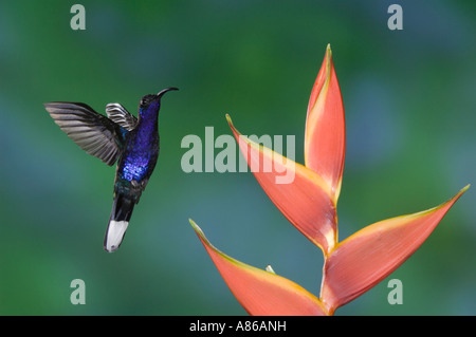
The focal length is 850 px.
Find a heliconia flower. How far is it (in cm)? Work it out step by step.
Position in the image: (319, 219)
Edges: (315, 314), (328, 45)
Span in the image = sqrt((328 - 315)^2 + (314 - 45)^2) = 269 px
Real span ≈ 18.9 cm
Depth = focal length * real span / span in the image = 850 * 18.9 / 269 = 59.7 cm
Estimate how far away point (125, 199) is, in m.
0.76
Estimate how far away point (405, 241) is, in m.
0.59
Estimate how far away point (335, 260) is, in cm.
60.3
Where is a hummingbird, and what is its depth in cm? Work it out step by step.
Position in the image: (119, 149)
Edges: (106, 107), (119, 246)
Span in the image = sqrt((119 - 106)^2 + (246 - 107)^2) = 140 px
Real span ≈ 12.4 cm
Depth = focal length * real span / span in the image = 850 * 12.4 / 140 = 75.3 cm
